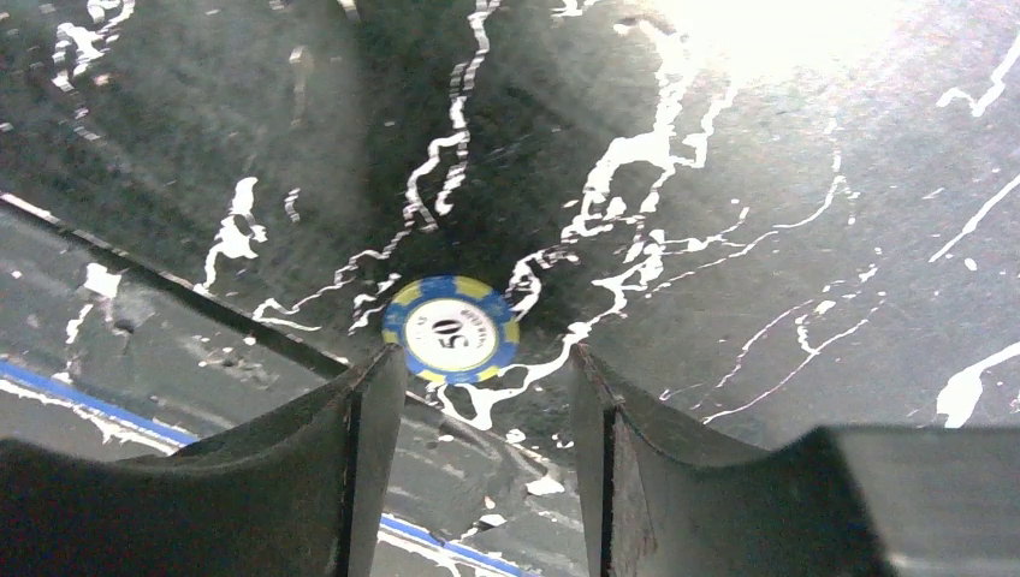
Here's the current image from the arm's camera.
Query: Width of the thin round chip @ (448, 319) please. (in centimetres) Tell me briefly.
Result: For the thin round chip @ (448, 319), the width is 4.0 centimetres.
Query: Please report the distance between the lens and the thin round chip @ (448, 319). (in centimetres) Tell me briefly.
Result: The z-distance from the camera to the thin round chip @ (448, 319) is 15.5 centimetres.
